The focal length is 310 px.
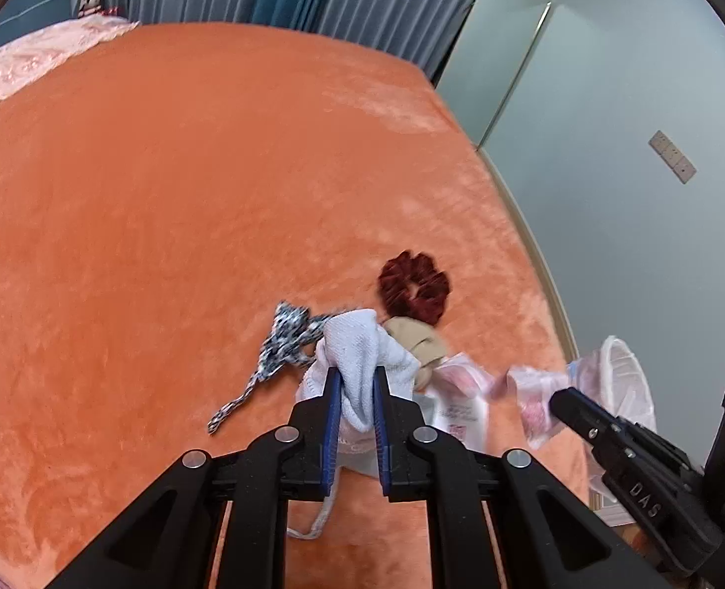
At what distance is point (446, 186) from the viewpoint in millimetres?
471

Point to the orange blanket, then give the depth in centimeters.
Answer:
(157, 221), 25.7 centimeters

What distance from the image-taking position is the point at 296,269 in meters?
0.286

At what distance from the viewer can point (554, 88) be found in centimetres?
117.4

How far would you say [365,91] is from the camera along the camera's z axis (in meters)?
0.625

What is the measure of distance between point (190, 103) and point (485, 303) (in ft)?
1.855

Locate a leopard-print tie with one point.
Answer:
[283,344]

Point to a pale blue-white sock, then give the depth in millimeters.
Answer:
(361,351), 116 millimeters

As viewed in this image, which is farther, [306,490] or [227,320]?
[227,320]

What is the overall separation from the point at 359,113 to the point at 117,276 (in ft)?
1.689

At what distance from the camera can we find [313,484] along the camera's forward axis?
6.4 centimetres

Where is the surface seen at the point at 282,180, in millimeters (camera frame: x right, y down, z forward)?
(-98, -140, 349)

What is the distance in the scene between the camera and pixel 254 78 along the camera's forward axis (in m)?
0.514

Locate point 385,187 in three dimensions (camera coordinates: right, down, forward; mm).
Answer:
(32, -149, 408)

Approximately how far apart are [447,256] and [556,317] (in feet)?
3.674

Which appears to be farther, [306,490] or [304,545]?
[304,545]

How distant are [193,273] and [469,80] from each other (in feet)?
6.735

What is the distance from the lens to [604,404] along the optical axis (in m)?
0.296

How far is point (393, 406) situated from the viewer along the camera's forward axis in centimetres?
9.2
